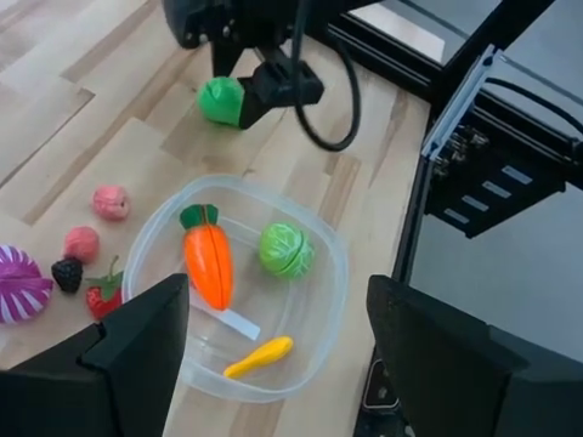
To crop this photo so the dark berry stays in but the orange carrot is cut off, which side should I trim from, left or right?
right

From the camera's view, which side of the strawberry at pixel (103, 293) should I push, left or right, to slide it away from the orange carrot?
right

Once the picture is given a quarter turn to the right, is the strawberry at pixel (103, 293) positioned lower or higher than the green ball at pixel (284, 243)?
higher

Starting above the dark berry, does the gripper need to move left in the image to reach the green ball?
no

